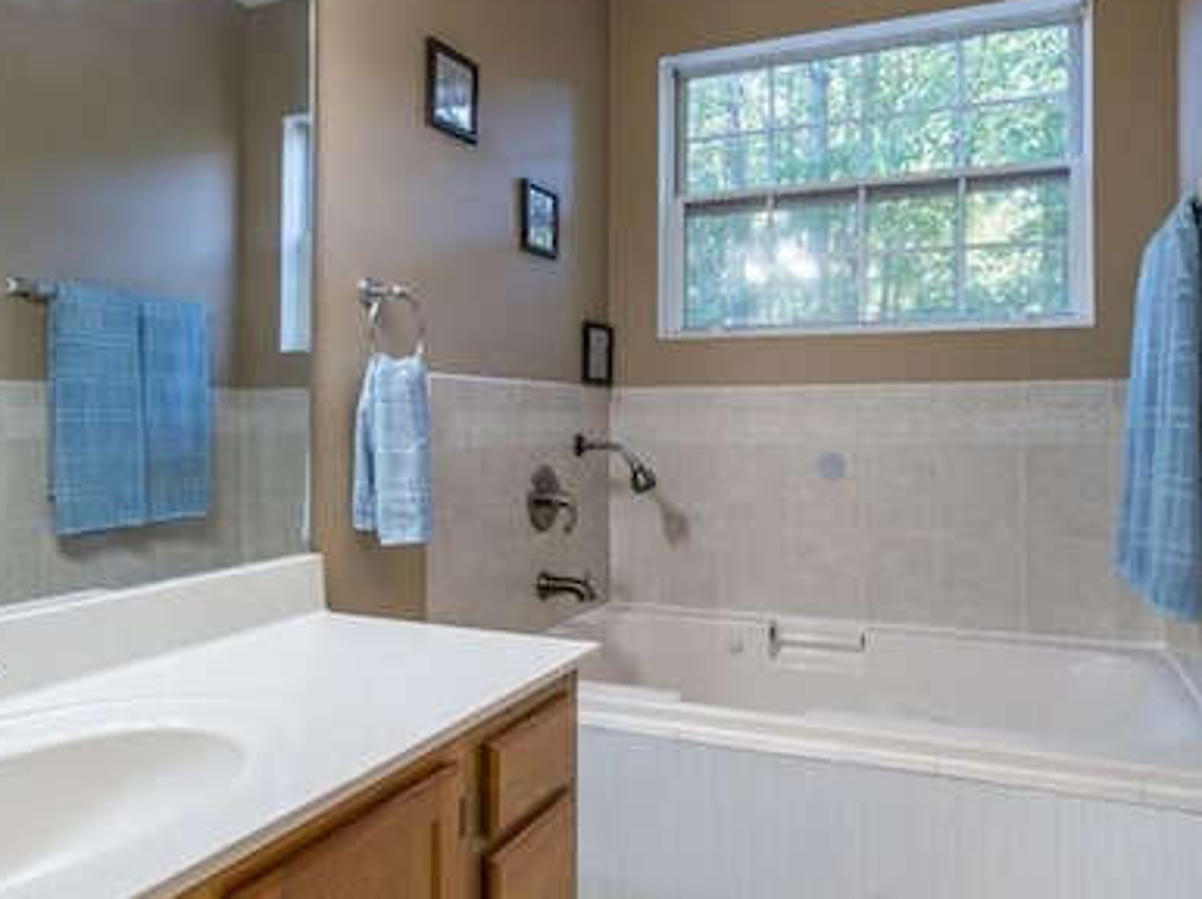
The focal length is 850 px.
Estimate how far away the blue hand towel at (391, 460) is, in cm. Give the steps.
Edges: (388, 353), (388, 547)
Real span ≈ 37.8 cm
Apparent span = 547 − 353 = 194 px
Distance = focal length × real span ÷ apparent span = 850 × 37.8 ÷ 194 = 165.6 cm
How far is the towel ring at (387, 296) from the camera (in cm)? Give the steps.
Edges: (375, 279), (376, 352)
Real span ≈ 15.1 cm
Apparent span = √((376 − 375)² + (352 − 279)²) = 73 px
Distance = focal length × real span ÷ apparent span = 850 × 15.1 ÷ 73 = 175.8 cm
